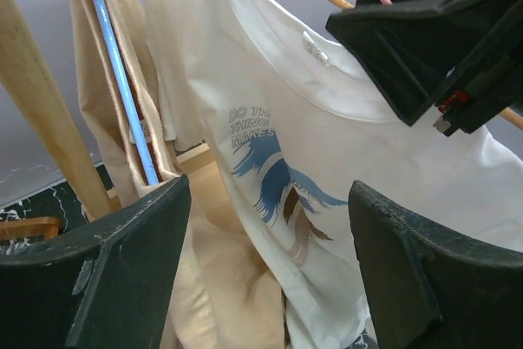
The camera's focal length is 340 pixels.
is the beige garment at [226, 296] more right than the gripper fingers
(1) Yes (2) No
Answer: 2
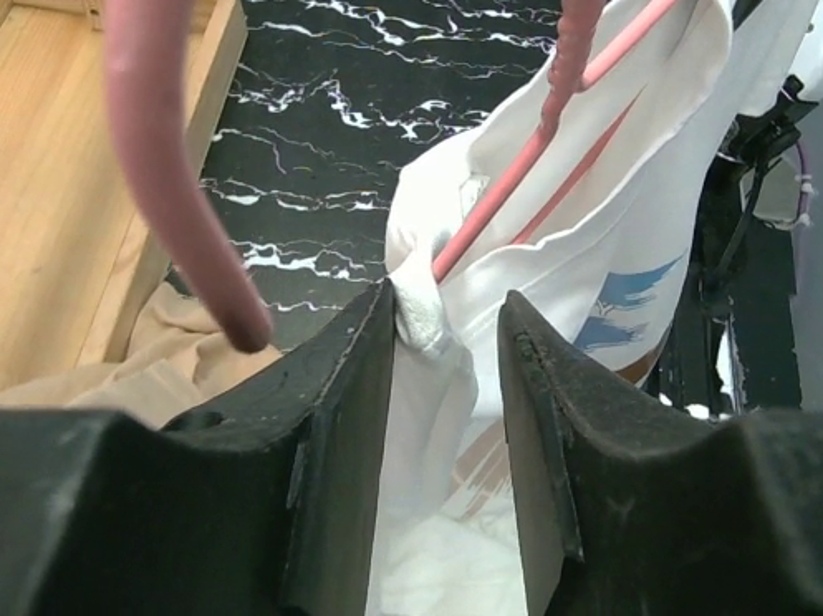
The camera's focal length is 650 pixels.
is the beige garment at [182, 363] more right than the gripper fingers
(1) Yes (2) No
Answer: 2
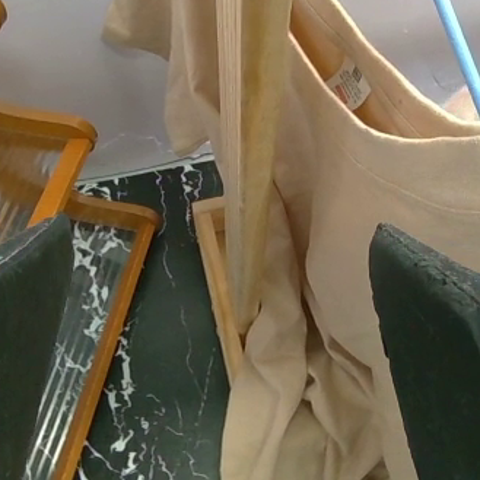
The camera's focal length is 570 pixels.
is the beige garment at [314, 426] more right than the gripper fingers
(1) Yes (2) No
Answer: 1
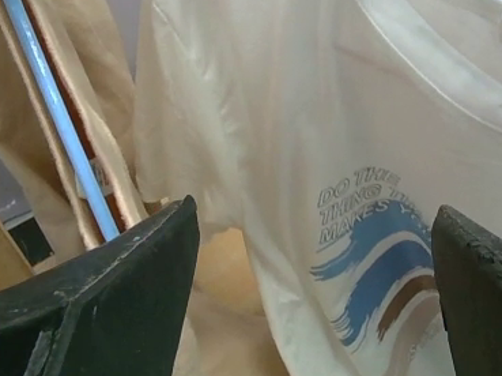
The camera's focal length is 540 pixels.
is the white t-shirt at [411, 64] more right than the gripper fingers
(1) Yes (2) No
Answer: 1
